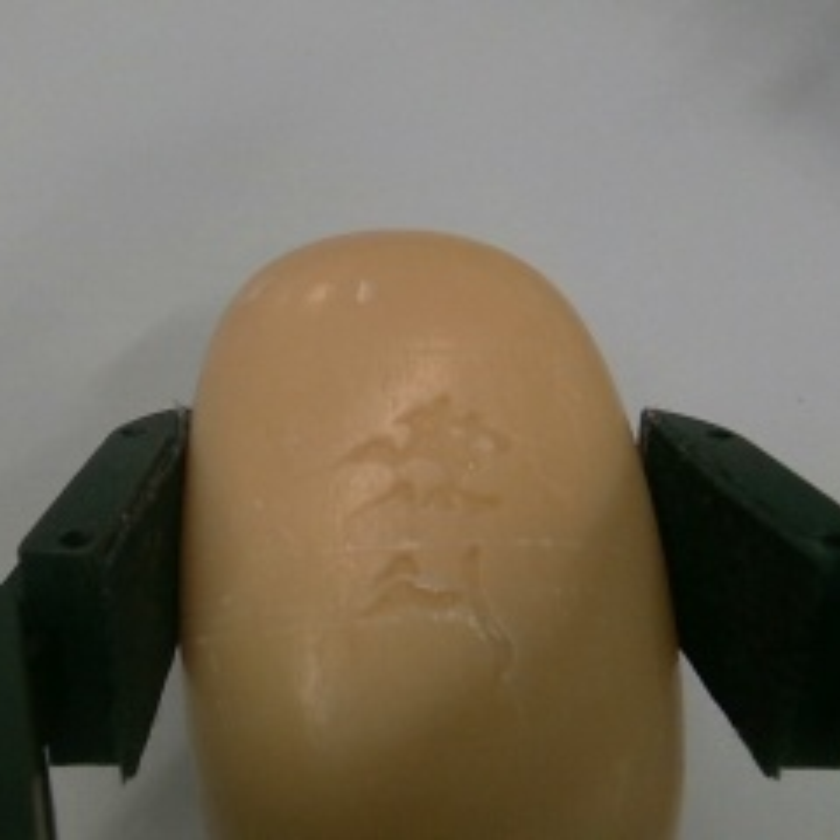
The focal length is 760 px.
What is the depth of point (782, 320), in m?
0.15
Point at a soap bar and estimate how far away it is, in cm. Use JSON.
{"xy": [432, 638], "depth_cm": 7.3}
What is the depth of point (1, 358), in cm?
14.2
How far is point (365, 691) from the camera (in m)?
0.07
